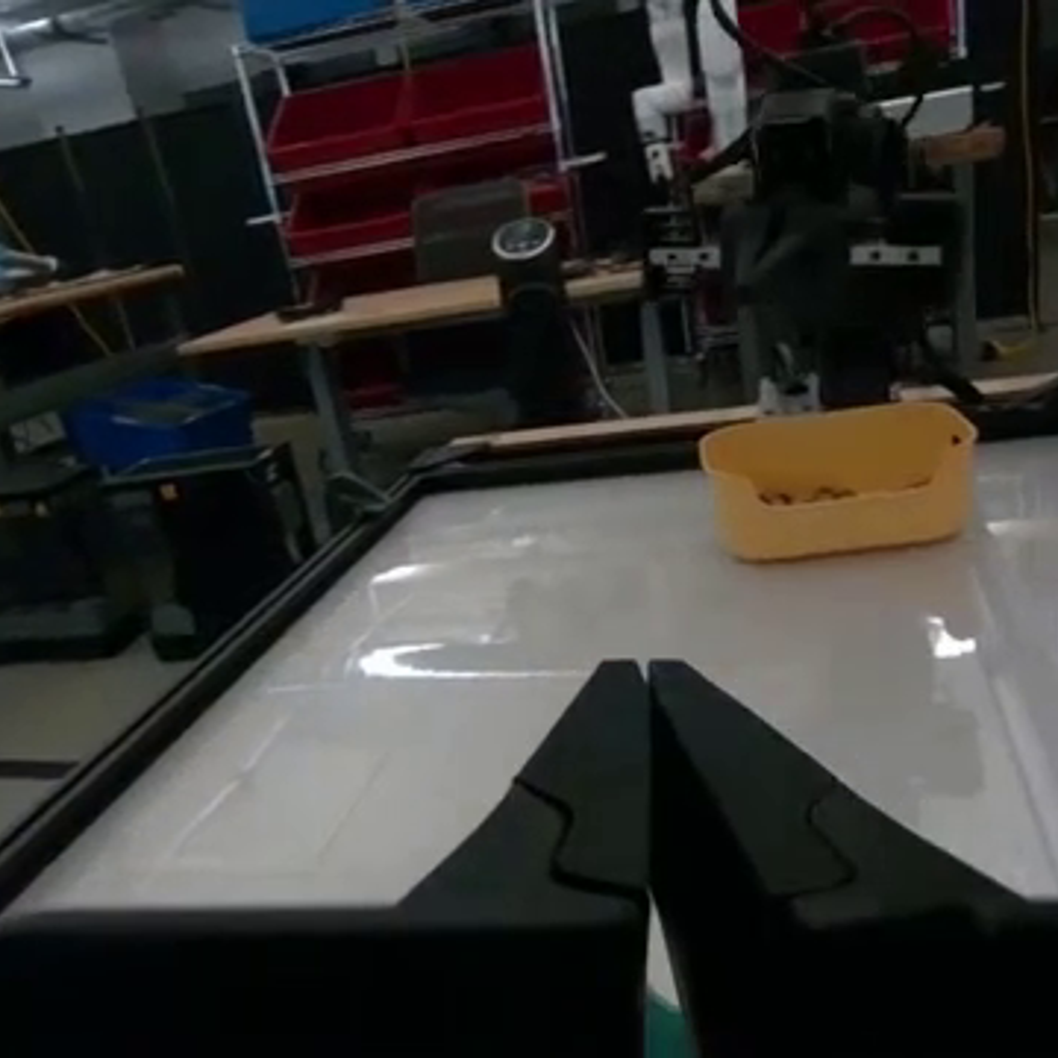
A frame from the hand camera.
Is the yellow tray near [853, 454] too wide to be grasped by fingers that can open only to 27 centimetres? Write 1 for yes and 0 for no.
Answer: 0
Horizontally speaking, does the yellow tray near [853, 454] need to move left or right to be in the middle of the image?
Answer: left
